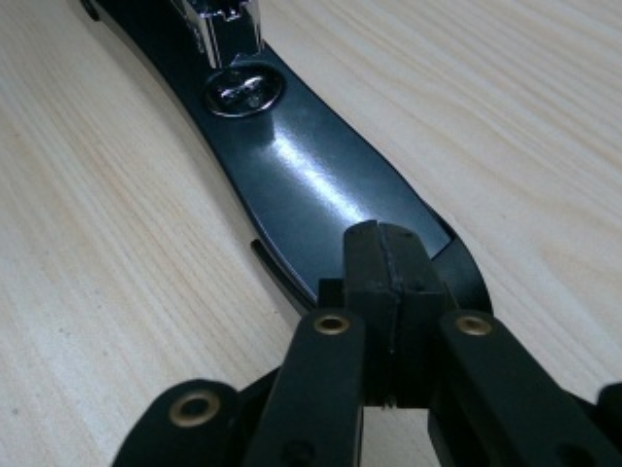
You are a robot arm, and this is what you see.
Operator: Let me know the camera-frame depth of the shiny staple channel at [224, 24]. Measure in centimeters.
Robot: 12 centimeters
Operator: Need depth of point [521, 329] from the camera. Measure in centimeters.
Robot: 12 centimeters
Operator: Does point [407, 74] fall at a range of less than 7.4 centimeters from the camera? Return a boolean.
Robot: false
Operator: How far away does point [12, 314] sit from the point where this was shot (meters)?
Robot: 0.13 meters
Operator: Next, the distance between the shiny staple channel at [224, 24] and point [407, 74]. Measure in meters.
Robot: 0.08 meters
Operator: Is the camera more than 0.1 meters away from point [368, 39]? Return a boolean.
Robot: true
